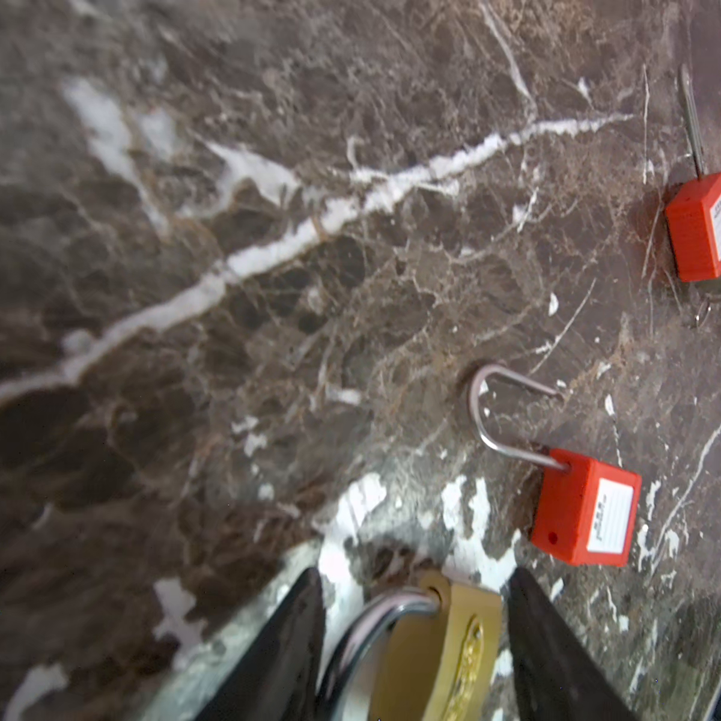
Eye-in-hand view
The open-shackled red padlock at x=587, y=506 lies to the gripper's right.
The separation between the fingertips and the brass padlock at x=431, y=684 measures 40 millimetres.
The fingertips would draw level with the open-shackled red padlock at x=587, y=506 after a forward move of 54 millimetres.
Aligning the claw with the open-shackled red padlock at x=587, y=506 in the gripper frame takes 69 millimetres to the right and 30 millimetres down.
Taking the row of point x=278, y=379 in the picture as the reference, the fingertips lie below it.
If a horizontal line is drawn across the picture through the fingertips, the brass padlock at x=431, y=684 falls below it.
